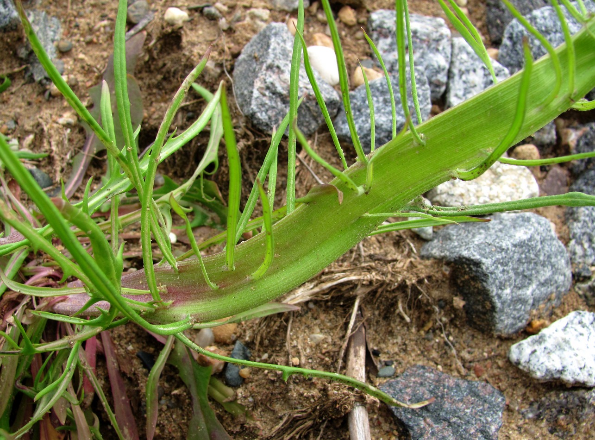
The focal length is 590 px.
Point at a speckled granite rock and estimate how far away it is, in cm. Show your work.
Pixel: (275, 83)
Edge pixels: (247, 44), (313, 132)
Span in pixels = √((313 - 247)² + (132 - 44)²) = 110 px
Actual span ≈ 3.8 cm
Depth = focal length · actual span / span in pixels = 590 · 3.8 / 110 = 20.4 cm
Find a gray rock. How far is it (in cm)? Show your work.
Pixel: (503, 268)
Edge pixels: (421, 249), (570, 284)
Span in pixels = √((570 - 421)² + (284 - 249)²) = 153 px
Actual span ≈ 5.0 cm
Depth = focal length · actual span / span in pixels = 590 · 5.0 / 153 = 19.3 cm
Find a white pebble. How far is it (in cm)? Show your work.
Pixel: (324, 63)
Edge pixels: (313, 46), (336, 84)
Span in pixels = √((336 - 313)² + (84 - 46)²) = 44 px
Actual span ≈ 1.7 cm
Depth = focal length · actual span / span in pixels = 590 · 1.7 / 44 = 22.8 cm
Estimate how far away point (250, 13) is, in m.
0.228
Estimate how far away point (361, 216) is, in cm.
13.2
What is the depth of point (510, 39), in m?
0.238
